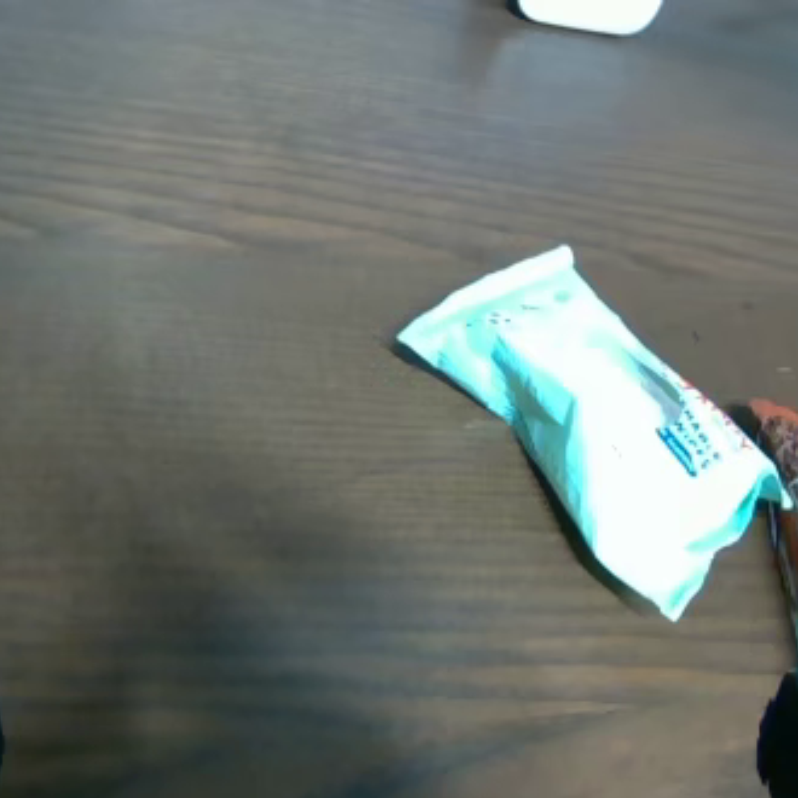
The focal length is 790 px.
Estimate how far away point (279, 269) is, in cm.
29.4
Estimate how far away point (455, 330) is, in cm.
26.6
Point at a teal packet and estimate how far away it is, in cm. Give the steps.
Pixel: (646, 458)
Endpoints: (471, 286), (719, 547)
Apparent span = sqrt((719 - 471)^2 + (547 - 286)^2) = 360 px
Real span ≈ 11.5 cm
Depth = focal length * real span / apparent span = 790 * 11.5 / 360 = 25.2 cm
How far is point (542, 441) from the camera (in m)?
0.25
